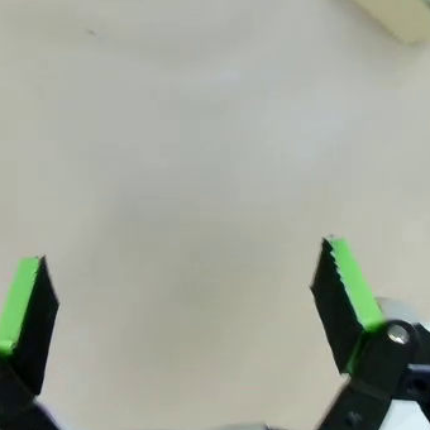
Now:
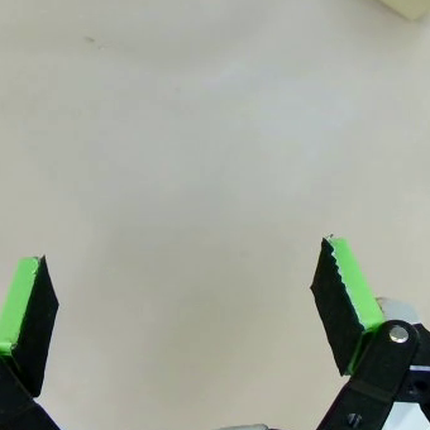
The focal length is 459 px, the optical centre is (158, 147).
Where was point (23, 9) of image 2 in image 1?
out of view
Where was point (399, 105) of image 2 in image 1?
[386, 125]
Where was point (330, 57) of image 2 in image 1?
[324, 72]
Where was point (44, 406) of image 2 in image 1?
hidden
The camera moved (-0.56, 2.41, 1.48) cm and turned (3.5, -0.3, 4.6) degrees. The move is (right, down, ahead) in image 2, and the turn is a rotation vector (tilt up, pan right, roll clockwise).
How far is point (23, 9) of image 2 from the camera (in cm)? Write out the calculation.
Match in image 1: out of view, so can't triangulate
Depth ≈ 41.5 cm
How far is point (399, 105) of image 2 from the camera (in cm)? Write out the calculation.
Match in image 1: (386, 125)
Lens distortion: too large to triangulate
Depth ≈ 37.1 cm
